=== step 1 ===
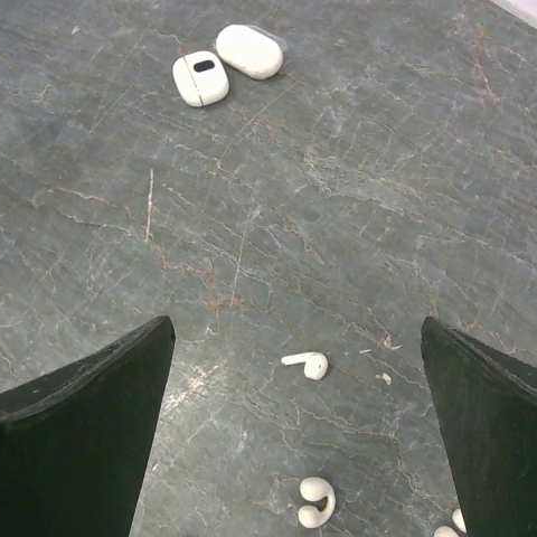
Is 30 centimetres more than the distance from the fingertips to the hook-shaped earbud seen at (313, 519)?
yes

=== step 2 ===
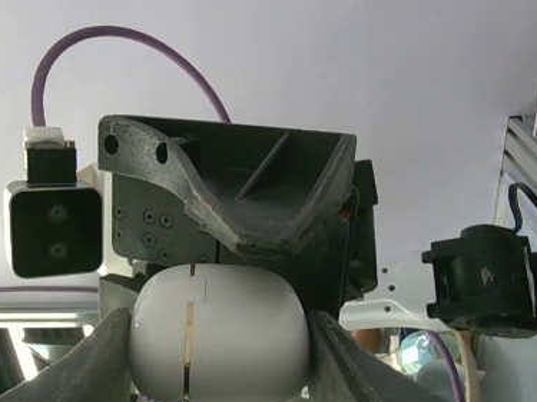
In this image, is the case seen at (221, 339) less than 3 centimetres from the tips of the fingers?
yes

